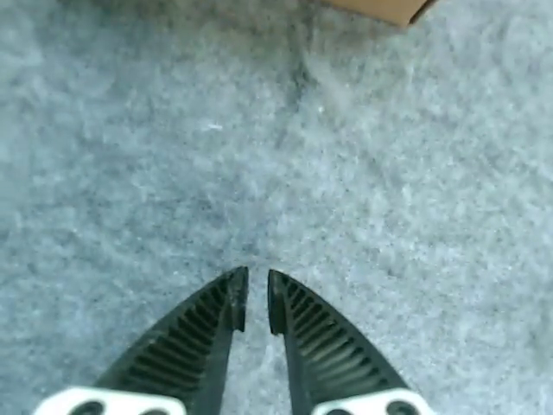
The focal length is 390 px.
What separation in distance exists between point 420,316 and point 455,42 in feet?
0.335

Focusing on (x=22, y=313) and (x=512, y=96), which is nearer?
(x=22, y=313)

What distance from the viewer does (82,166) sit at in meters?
0.124

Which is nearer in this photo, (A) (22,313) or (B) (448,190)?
(A) (22,313)

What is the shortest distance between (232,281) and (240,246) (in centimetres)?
2.0

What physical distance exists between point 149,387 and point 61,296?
2.45 inches

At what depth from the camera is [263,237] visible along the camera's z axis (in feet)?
0.427

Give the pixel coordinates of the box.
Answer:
[380,9]

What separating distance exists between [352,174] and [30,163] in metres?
0.104

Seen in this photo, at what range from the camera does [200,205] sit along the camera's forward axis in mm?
128

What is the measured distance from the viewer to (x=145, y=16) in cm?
13.1

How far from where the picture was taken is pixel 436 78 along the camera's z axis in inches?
5.69

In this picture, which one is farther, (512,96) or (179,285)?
(512,96)

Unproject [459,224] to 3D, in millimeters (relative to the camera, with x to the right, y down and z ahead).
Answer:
(62, 6, 142)

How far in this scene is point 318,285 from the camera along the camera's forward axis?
132 mm

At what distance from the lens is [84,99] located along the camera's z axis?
0.126m

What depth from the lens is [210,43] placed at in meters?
0.134

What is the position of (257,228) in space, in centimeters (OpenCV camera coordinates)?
(-1.0, 0.7, 13.0)
